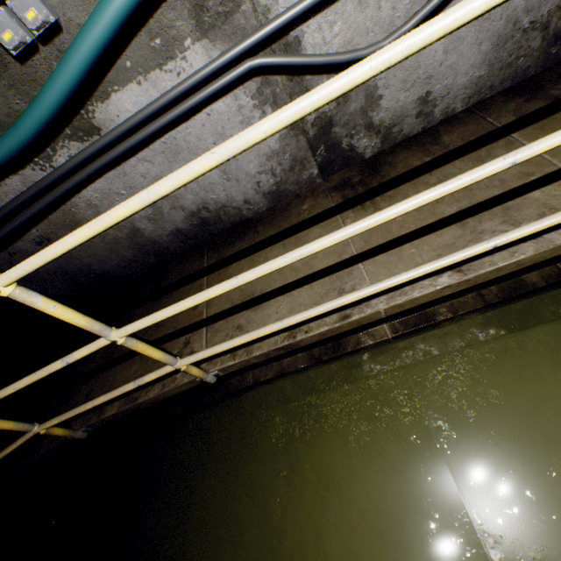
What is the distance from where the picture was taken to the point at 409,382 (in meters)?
2.26

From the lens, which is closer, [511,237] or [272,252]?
[511,237]

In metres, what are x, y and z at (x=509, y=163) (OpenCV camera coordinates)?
(0.78, -0.40, 0.95)

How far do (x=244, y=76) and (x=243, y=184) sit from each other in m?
0.80

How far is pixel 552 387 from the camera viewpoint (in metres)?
1.88

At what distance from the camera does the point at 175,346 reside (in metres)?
2.20

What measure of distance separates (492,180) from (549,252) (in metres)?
0.59

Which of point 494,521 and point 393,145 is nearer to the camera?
point 494,521

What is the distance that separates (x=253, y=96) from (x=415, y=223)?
1393 mm

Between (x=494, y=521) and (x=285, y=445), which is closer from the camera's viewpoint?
(x=494, y=521)

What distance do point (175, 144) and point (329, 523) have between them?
2968mm

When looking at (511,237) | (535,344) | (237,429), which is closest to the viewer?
(511,237)

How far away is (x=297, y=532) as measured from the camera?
2.05 m

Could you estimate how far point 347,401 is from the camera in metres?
2.38

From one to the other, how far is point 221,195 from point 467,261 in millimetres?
1917

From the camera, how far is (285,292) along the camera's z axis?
202cm

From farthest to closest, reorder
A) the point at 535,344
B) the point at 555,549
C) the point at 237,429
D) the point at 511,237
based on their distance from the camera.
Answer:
the point at 237,429
the point at 535,344
the point at 555,549
the point at 511,237

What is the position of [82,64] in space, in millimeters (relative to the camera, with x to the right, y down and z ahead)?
(-1072, -1172, 1521)

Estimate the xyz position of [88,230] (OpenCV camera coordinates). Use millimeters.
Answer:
(-616, -159, 903)

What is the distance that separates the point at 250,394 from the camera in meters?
2.65

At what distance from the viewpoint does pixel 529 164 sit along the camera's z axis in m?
1.73

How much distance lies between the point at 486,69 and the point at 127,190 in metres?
2.86

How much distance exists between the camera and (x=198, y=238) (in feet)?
9.17
